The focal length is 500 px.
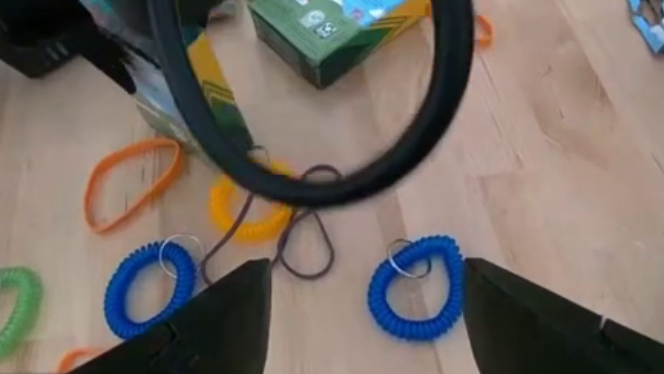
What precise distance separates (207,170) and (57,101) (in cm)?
13.0

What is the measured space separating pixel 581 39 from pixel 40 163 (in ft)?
1.18

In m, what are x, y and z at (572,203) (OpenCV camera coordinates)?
(0.130, 0.009, 0.270)

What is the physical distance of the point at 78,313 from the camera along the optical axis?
26.7 cm

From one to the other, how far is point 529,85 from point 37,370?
324 millimetres

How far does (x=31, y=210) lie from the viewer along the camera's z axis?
0.988 ft

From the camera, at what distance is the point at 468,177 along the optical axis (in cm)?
28.3

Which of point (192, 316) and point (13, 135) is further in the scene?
point (13, 135)

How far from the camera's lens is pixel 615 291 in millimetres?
246

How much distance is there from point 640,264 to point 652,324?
1.19 inches

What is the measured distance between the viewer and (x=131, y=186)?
11.90 inches

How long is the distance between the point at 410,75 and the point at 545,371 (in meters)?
0.27

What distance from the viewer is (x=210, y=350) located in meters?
0.07

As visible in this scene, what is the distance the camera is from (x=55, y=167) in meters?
0.31

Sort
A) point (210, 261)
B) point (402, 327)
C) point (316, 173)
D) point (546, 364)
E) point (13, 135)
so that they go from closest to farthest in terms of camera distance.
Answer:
point (546, 364)
point (402, 327)
point (210, 261)
point (316, 173)
point (13, 135)

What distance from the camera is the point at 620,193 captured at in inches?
10.62

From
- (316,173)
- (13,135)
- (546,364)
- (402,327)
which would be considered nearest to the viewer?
(546,364)

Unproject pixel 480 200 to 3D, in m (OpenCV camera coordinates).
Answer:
(0.082, 0.007, 0.276)

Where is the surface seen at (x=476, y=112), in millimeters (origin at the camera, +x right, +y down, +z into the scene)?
(87, -45, 303)

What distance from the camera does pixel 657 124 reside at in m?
0.29

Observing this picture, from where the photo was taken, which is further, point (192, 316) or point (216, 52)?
point (216, 52)

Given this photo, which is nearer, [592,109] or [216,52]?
[592,109]

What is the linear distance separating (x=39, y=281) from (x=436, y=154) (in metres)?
0.24
